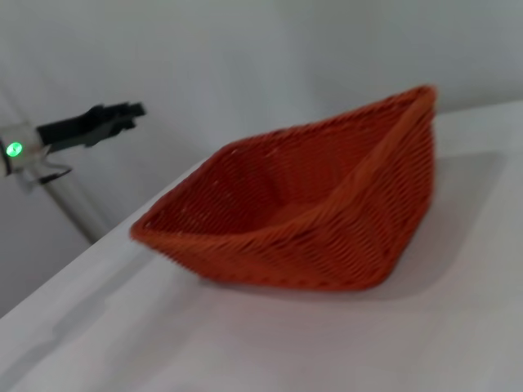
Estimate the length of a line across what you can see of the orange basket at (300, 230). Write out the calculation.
Actual size ≈ 25.7 cm
Edge pixels: (166, 254), (432, 176)
Size in the image = √((432 - 166)² + (254 - 176)²) = 277 px
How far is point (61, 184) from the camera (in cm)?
178.7
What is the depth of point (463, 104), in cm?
62.4
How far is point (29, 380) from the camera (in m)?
0.58
